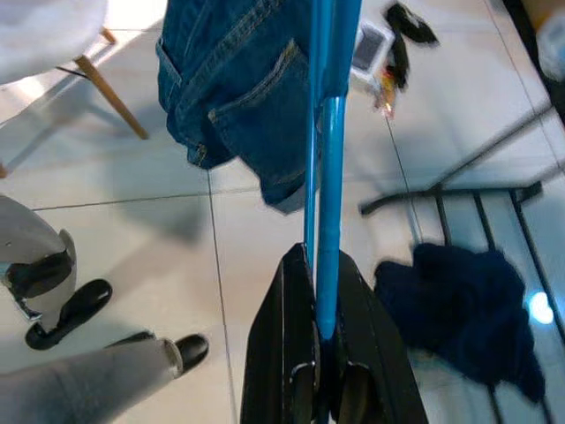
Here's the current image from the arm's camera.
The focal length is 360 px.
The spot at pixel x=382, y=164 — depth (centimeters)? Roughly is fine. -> 96 centimeters
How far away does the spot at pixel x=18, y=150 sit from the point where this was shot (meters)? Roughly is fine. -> 0.88 meters
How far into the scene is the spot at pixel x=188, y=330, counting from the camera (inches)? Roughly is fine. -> 31 inches
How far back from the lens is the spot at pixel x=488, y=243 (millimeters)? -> 901 millimeters
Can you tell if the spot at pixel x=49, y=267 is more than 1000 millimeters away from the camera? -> nope
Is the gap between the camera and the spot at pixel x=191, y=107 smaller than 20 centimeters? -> nope
